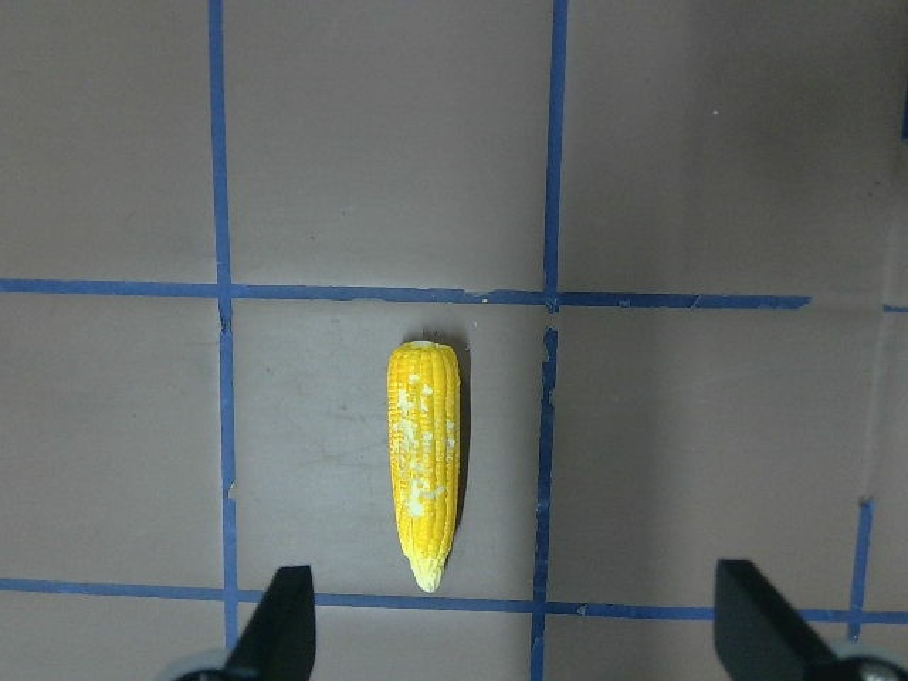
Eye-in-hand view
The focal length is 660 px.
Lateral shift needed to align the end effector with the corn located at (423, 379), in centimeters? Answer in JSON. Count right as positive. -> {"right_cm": -4.1}
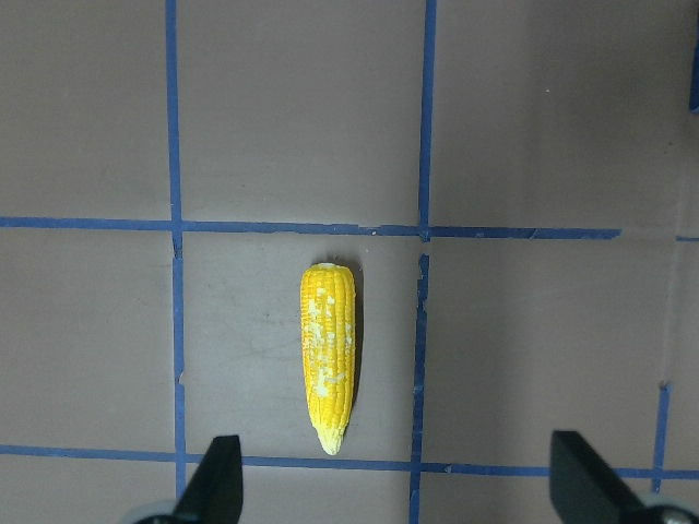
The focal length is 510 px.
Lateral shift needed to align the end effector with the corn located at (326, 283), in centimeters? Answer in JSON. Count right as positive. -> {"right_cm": -4.1}
